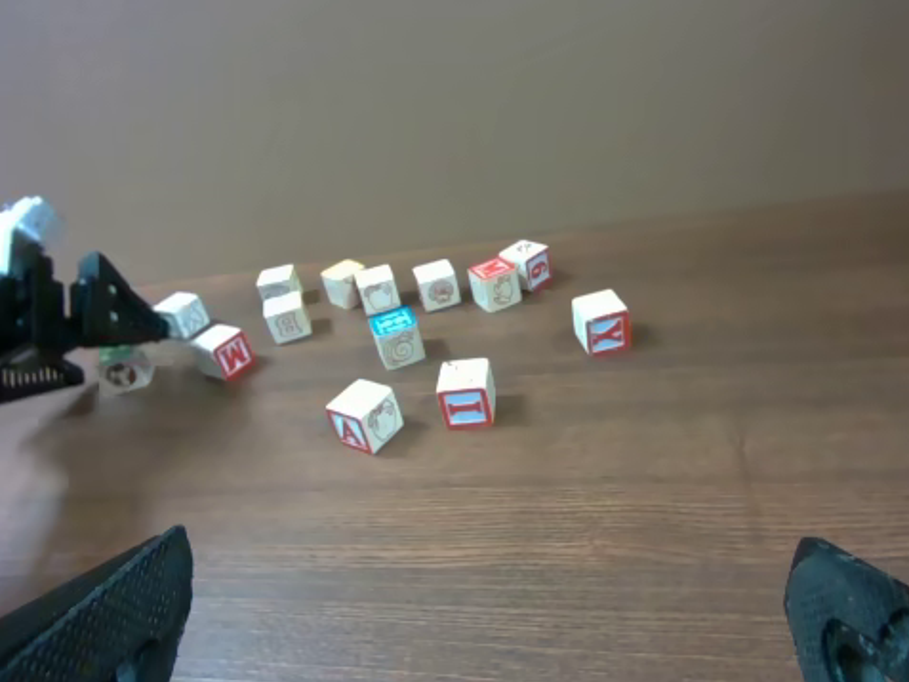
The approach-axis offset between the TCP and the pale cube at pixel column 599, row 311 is 0.30 m.
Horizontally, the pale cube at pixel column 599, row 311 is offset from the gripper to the right.
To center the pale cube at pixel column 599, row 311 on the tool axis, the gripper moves 0.07 m to the right and 0.08 m down.
